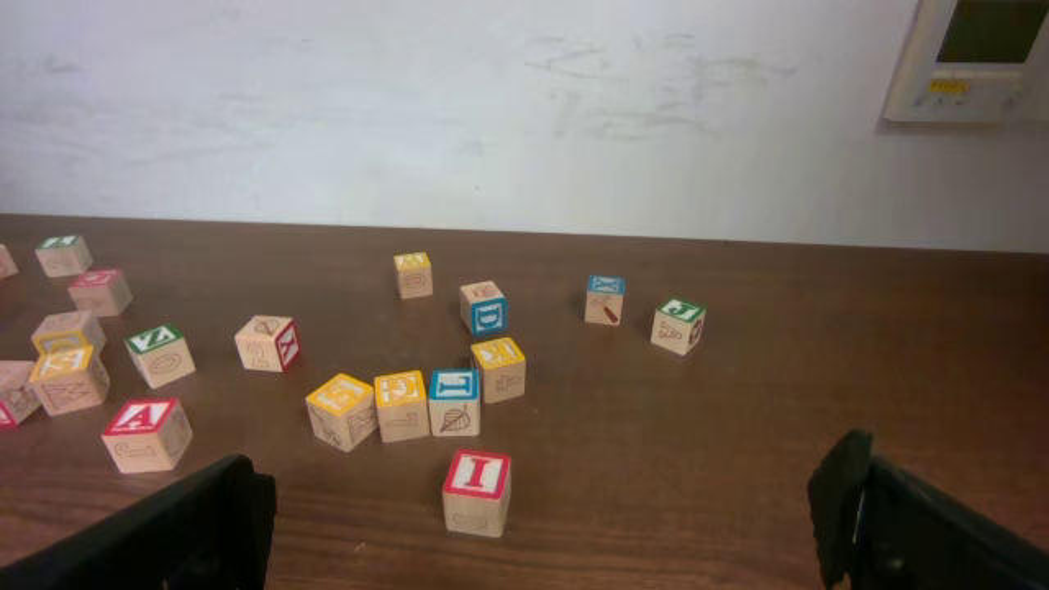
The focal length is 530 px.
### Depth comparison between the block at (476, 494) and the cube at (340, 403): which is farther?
The cube

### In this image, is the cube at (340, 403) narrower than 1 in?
No

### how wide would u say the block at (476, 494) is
1.3 in

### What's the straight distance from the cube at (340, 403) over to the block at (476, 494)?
4.2 in

